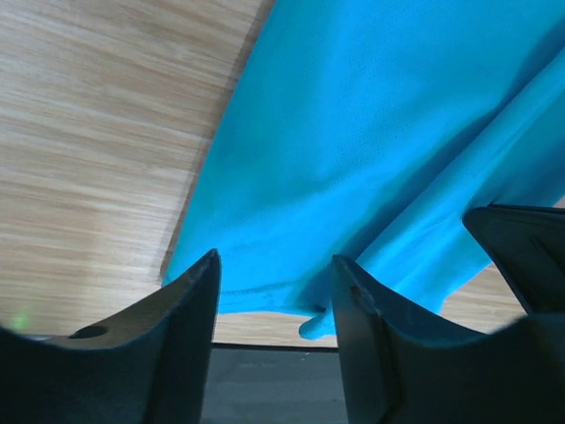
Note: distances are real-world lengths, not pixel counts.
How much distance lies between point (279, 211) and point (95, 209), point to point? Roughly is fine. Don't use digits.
Eight centimetres

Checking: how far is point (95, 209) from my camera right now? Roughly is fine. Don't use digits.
Seventeen centimetres

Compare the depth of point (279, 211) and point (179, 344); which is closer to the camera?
Point (179, 344)

